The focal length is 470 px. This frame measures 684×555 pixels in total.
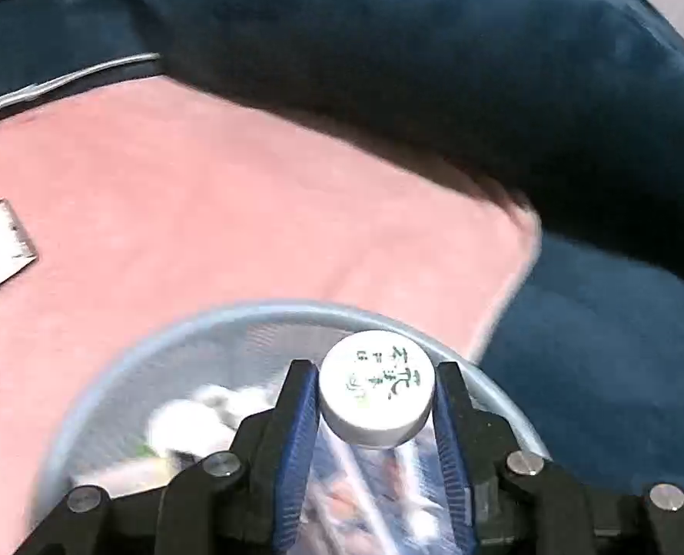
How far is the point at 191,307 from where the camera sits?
12.62 inches

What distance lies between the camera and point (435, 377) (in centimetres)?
12.3

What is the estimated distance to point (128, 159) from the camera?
0.40m

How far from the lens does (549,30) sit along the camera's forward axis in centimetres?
39.4

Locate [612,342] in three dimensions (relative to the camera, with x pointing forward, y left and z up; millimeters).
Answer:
(424, -273, -69)

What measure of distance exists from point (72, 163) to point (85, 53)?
0.16 meters

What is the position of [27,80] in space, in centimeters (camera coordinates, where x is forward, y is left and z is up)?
(36.6, 31.8, 18.9)

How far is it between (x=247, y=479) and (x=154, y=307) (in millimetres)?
258

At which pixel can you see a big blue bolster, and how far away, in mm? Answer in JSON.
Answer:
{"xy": [459, 5], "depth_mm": 410}

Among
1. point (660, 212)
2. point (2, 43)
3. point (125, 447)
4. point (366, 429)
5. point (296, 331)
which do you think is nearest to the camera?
point (366, 429)

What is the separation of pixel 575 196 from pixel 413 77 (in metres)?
0.23

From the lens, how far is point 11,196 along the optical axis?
1.048 feet

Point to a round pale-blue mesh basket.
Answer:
(90, 398)

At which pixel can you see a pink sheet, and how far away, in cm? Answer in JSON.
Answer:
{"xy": [167, 205], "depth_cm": 37.7}

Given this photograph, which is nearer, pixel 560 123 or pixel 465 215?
pixel 560 123

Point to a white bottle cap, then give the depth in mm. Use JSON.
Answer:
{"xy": [377, 386], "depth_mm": 118}

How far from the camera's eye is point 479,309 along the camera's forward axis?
1.293ft

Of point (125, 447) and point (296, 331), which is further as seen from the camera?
point (296, 331)

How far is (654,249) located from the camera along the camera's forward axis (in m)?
0.52

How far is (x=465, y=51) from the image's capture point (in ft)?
1.36

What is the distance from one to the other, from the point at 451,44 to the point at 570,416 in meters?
0.36
